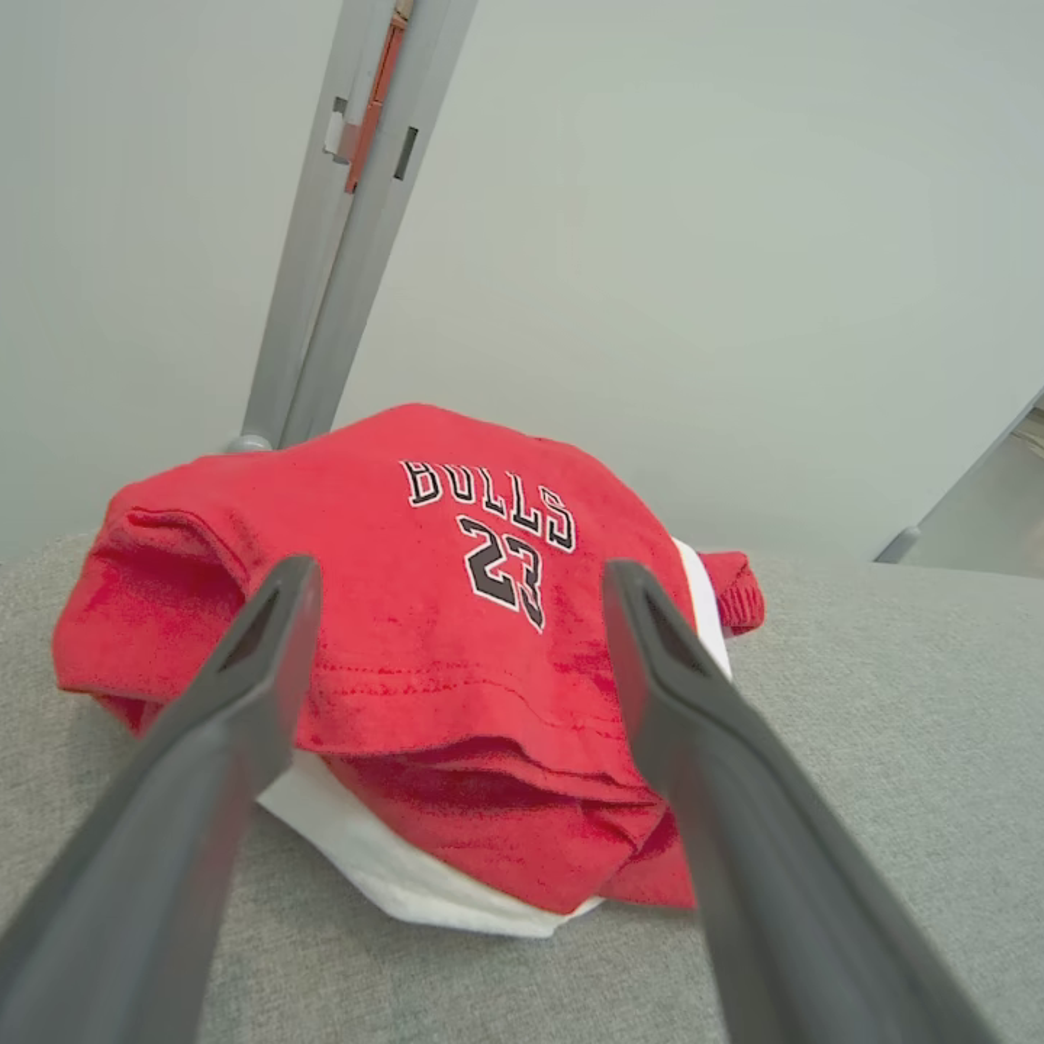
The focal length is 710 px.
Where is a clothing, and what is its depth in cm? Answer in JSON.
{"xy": [438, 680], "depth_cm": 16.2}
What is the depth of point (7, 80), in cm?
40.5
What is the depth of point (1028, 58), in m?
0.603
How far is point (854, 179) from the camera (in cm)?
63.1
